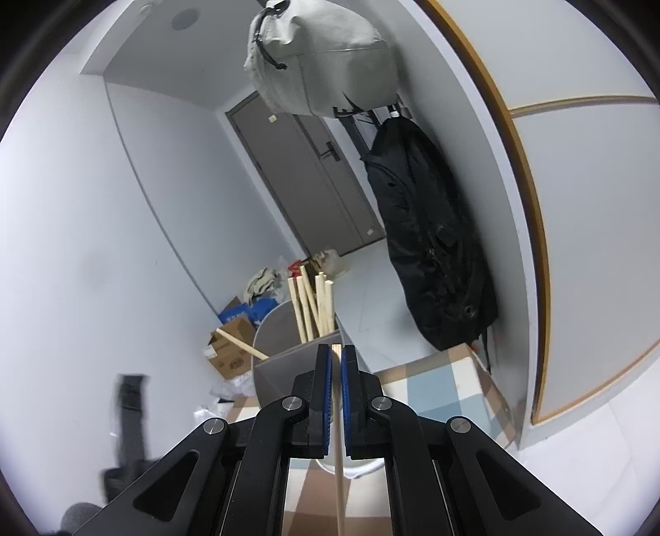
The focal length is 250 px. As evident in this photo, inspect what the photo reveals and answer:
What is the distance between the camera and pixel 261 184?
91.28 inches

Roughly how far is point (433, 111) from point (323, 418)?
363 millimetres

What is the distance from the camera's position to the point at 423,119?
1.086 ft

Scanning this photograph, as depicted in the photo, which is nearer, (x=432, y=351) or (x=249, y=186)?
(x=432, y=351)

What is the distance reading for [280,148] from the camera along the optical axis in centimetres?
216.6

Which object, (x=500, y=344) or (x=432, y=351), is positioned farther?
(x=432, y=351)

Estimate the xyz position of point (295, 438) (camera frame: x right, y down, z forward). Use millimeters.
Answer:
(-13, 46, 66)

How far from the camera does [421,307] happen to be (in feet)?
1.440

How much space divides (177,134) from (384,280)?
1.943 metres

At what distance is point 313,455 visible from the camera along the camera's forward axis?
6.5 cm

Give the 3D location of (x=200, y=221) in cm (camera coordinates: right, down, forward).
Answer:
(-91.5, -43.3, 148.8)

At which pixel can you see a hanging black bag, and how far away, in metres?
(437, 248), 0.357 metres

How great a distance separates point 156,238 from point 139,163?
543 mm

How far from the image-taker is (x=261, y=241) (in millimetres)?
2093

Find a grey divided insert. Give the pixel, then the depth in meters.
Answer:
(285, 355), 0.235 meters

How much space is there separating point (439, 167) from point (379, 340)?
2.855 ft

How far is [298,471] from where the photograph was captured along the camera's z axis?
0.818ft

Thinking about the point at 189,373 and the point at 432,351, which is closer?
the point at 432,351

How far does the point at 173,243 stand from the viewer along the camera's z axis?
122.8cm
